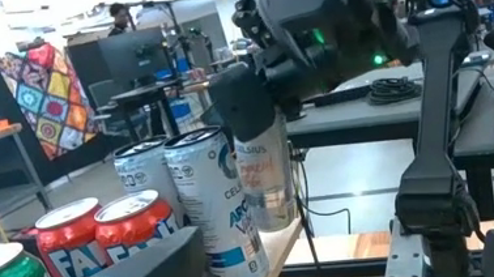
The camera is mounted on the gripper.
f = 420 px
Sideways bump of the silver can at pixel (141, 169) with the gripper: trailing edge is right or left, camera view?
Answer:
Right
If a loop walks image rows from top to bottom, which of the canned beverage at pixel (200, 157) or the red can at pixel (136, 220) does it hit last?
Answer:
The red can
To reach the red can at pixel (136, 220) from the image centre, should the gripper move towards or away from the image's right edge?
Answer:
Away from
